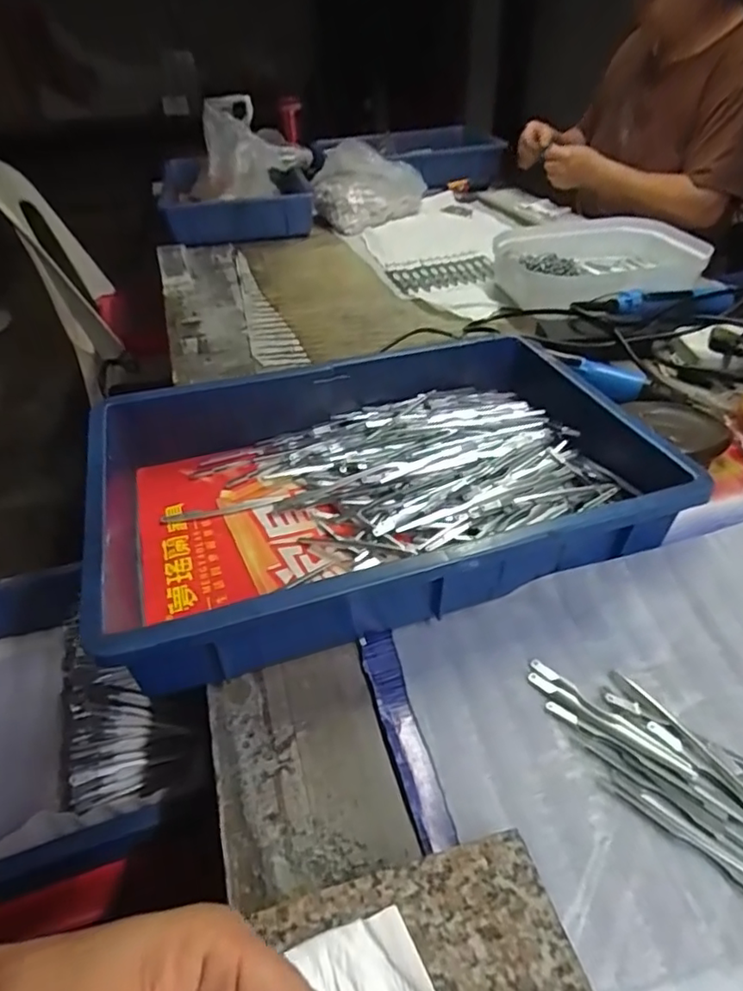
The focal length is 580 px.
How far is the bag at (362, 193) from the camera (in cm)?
115.3
